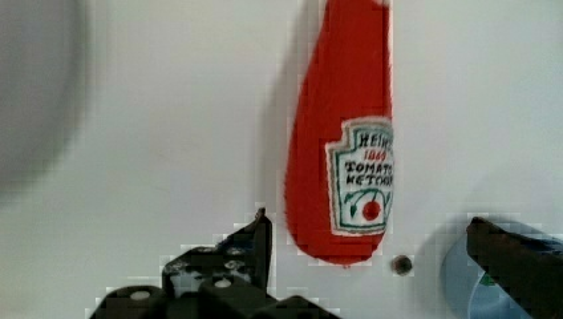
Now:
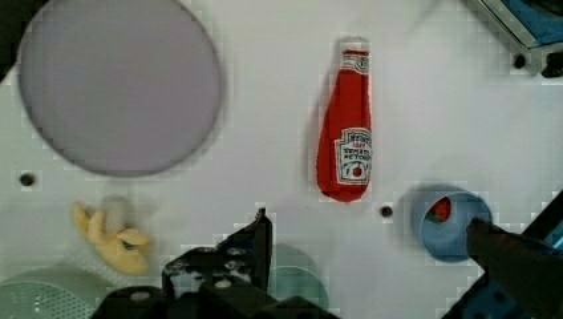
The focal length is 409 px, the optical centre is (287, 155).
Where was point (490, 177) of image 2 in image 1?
out of view
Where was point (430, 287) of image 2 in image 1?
out of view
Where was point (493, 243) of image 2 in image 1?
on the gripper
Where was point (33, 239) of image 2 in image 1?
out of view
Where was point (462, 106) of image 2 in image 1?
out of view
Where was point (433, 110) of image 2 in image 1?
out of view
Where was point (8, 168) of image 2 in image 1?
out of view
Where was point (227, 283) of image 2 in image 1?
on the gripper
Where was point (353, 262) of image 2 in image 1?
out of view
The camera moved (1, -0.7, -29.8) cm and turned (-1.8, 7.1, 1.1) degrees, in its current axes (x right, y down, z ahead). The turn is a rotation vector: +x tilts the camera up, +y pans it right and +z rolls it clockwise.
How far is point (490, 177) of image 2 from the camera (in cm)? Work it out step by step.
In image 1: out of view, so can't triangulate
Depth by eye ≈ 47.5 cm
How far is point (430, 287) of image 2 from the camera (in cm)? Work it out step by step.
In image 1: out of view, so can't triangulate
Depth by eye ≈ 47.2 cm
